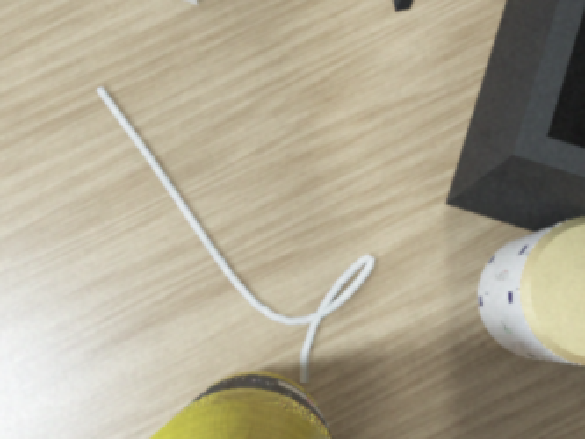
The surface at (350, 425) lies at a distance from the surface at (41, 295) of about 0.198 metres.
The surface at (350, 425) has a depth from the camera of 0.564 metres.
The surface at (41, 295) lies at roughly 0.570 metres from the camera.
The real-world distance between the surface at (332, 97) and the surface at (264, 302) is approximately 0.131 metres.
The scene depth at the surface at (332, 97) is 0.585 metres.
